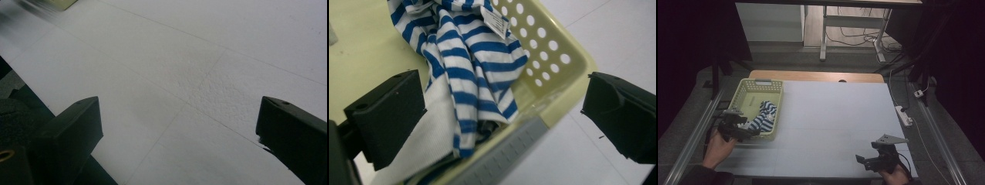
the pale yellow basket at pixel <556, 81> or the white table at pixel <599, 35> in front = The pale yellow basket
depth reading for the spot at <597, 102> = 80 mm
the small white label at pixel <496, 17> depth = 149 mm
